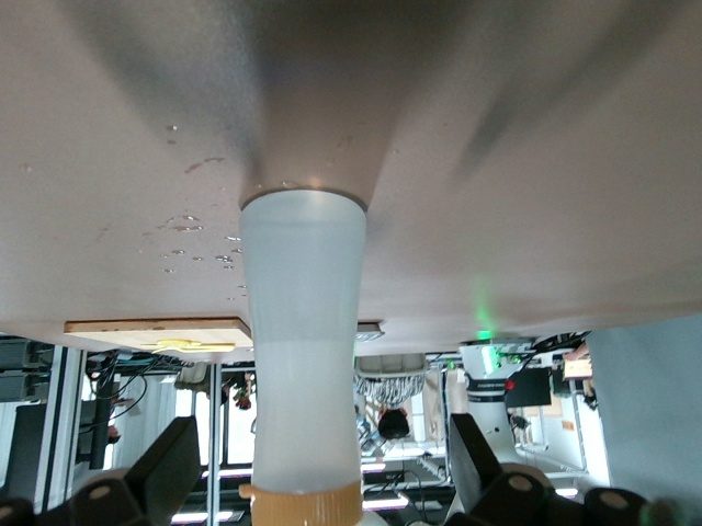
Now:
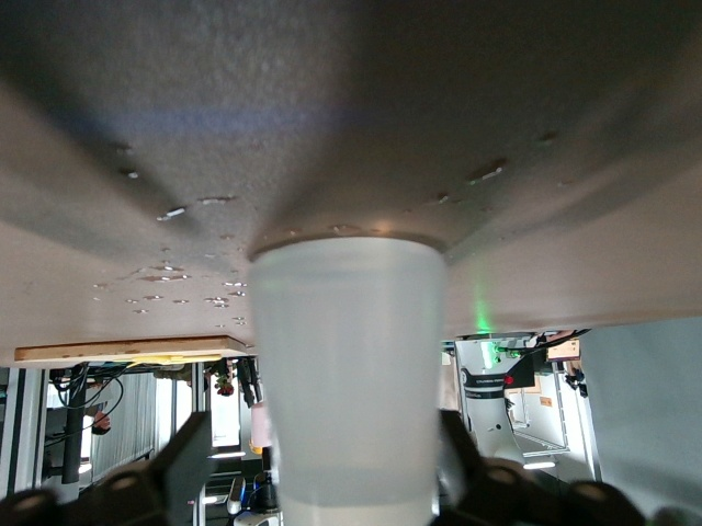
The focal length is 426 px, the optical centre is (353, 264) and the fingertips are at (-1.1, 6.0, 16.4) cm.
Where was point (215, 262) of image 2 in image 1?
[219, 213]
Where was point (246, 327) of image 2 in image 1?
[247, 297]
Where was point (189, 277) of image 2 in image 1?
[203, 228]
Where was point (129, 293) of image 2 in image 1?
[163, 245]
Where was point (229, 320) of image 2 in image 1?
[236, 289]
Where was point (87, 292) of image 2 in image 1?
[135, 242]
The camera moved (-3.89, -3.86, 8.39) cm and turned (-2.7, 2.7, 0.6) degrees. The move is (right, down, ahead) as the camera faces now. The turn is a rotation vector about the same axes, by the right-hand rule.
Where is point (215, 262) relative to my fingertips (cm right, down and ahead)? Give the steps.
Same point in image 1: (219, 213)
Lens distortion: small
Corrected for the turn = (219, 213) rotated by (2.7, -2.7, -0.6) degrees = (195, 193)
Parallax in y = 193 - 262 = -69 px
Pixels from centre = 193 - 264 = -71 px
Depth = (focal length * move down - pixels from centre * move ahead) / parallax = (426 * (-3.86) - (-71) * 8.39) / (-69) = (-1644.36 - (-595.69)) / (-69) = -1048.67 / (-69) = 15.2 cm
Right of the camera = (x - centre x) * depth / focal length = (215 - 353) * 15.2 / 426 = -4.9 cm
Down from the camera = (y - centre y) * depth / focal length = (262 - 264) * 15.2 / 426 = -0.1 cm
Offset = (right, down, depth) - fingertips = (-4.9, -0.1, 15.2) - (-1.1, 6.0, 16.4) = (-3.8, -6.1, -1.2) cm
Is that point where the fingertips would close? no
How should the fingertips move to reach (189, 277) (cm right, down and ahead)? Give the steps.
Same point in image 1: (203, 228)
Lens distortion: small
Corrected for the turn = (203, 228) rotated by (2.7, -2.7, -0.6) degrees = (179, 209)
Parallax in y = 209 - 277 = -68 px
Pixels from centre = 209 - 264 = -55 px
Depth = (focal length * move down - pixels from centre * move ahead) / parallax = (426 * (-3.86) - (-55) * 8.39) / (-68) = (-1644.36 - (-461.45)) / (-68) = -1182.91 / (-68) = 17.4 cm
Right of the camera = (x - centre x) * depth / focal length = (189 - 353) * 17.4 / 426 = -6.7 cm
Down from the camera = (y - centre y) * depth / focal length = (277 - 264) * 17.4 / 426 = 0.5 cm
Offset = (right, down, depth) - fingertips = (-6.7, 0.5, 17.4) - (-1.1, 6.0, 16.4) = (-5.6, -5.5, 1.0) cm
Is that point where the fingertips would close? no
